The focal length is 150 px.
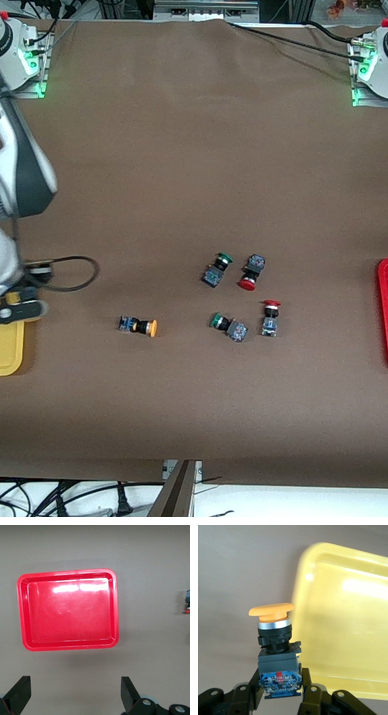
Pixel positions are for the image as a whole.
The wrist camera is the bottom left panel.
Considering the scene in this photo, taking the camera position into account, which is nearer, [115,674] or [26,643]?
[26,643]

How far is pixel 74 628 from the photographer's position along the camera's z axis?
1.781 feet

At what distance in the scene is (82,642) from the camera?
0.540 metres

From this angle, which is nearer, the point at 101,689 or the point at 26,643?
the point at 26,643

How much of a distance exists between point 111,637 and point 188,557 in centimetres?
37.4

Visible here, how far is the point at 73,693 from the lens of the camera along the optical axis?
56.8 centimetres

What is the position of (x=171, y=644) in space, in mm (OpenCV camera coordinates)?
(271, 87, 558)

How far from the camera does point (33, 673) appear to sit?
1.827ft

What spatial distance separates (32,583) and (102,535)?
11.33 inches

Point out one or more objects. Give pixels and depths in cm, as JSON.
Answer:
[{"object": "red tray", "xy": [69, 609], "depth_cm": 53.6}]

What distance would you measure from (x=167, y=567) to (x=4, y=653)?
652 mm

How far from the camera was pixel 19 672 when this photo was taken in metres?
0.555

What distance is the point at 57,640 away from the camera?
1.792 feet

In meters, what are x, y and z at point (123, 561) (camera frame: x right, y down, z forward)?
(0.095, -0.198, 0.527)

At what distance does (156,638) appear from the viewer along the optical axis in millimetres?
555

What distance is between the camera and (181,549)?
0.529 metres

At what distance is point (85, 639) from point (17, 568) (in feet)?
1.126
